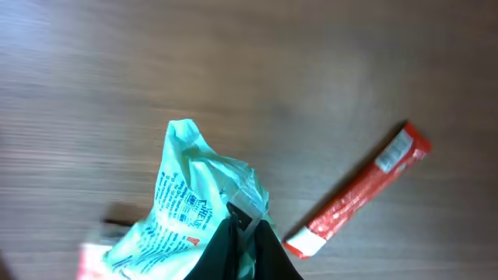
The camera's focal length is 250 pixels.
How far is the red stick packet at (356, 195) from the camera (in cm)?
22.5
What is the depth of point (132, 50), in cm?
15.6
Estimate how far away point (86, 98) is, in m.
0.16
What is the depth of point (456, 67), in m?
0.19
